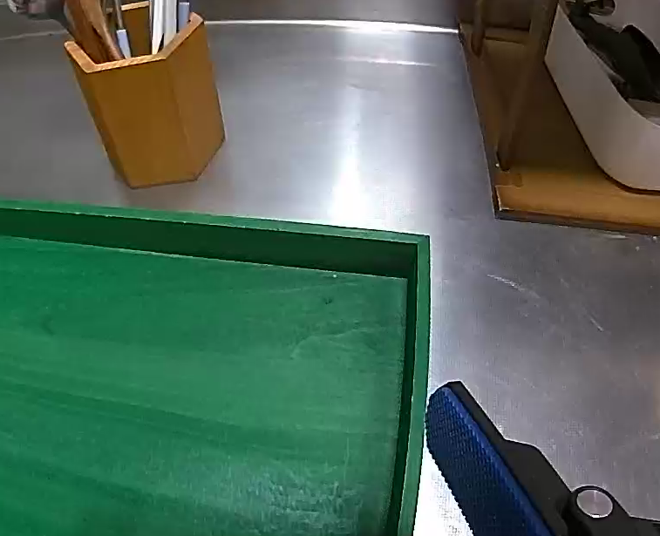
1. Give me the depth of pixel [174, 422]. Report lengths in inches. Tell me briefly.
Looking through the camera, pixel [174, 422] is about 9.7in away.
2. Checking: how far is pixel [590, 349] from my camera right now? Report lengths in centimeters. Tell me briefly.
The camera sees pixel [590, 349] at a depth of 28.6cm.
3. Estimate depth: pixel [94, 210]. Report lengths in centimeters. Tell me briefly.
The distance from the camera to pixel [94, 210] is 28.0cm.
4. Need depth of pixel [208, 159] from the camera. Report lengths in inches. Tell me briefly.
In camera coordinates, pixel [208, 159] has a depth of 13.9in.
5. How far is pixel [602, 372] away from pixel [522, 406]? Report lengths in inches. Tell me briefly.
The distance separating pixel [602, 372] and pixel [522, 406] is roughly 2.3in.
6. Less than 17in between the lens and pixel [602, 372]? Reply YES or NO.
YES
